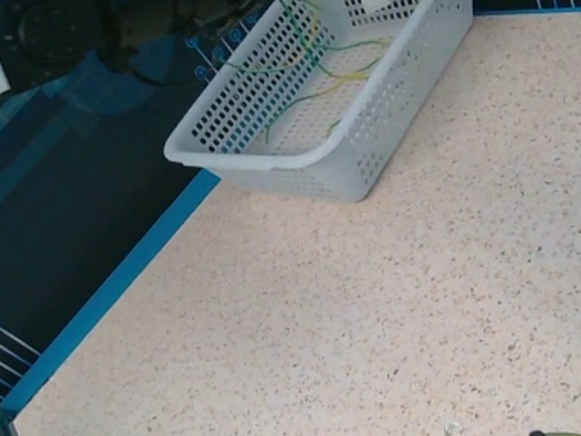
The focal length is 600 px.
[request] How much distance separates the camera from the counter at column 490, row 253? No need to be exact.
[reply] 48 cm
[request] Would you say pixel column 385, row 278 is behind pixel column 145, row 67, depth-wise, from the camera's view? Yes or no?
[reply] no
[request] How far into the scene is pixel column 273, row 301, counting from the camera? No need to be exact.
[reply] 58 cm
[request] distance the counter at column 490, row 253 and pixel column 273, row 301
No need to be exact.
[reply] 21 cm
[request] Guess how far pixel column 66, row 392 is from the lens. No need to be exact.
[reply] 66 cm
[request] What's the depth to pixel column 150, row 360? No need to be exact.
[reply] 62 cm
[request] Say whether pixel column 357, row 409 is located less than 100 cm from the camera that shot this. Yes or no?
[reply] yes
